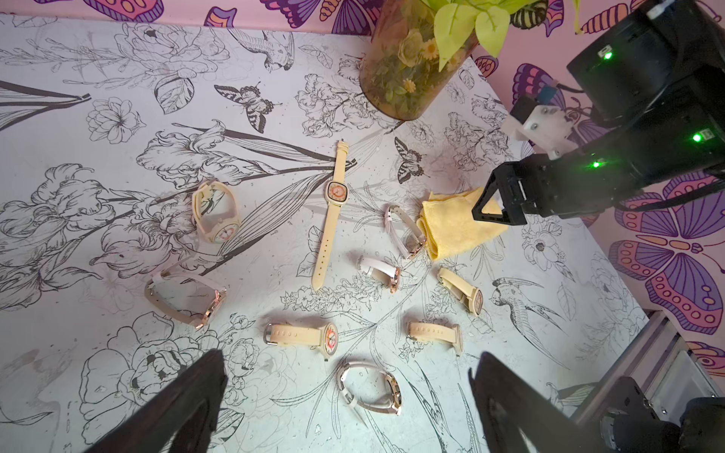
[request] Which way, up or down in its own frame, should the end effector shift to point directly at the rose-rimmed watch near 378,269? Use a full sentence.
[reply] For pointing at the rose-rimmed watch near 378,269, the required vertical shift in gripper coordinates is down.
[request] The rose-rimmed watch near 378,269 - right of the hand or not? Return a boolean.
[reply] True
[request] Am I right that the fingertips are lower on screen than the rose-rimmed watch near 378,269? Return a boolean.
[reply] True.
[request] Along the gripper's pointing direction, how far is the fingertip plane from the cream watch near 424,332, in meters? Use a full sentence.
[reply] The along-axis distance from the fingertips to the cream watch near 424,332 works out to 0.146 m.
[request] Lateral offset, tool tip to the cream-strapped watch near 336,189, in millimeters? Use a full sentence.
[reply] To line the gripper up with the cream-strapped watch near 336,189, it needs to move 20 mm left.
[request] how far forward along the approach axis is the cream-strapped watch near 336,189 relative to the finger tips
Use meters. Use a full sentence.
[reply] Looking down the gripper's axis, the fingertips are behind the cream-strapped watch near 336,189 by 0.279 m.
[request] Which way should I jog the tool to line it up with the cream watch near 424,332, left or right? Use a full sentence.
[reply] In this image, the cream watch near 424,332 sits on the gripper's right.
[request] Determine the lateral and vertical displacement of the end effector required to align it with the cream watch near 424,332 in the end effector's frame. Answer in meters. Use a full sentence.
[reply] The in-plane displacement from the gripper axis to the cream watch near 424,332 amounts to 0.085 m right and 0.152 m down.
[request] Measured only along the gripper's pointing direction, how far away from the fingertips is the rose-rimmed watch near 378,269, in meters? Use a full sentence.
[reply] Only counting the approach direction, the rose-rimmed watch near 378,269 is forward of the fingertip plane by 0.185 m.
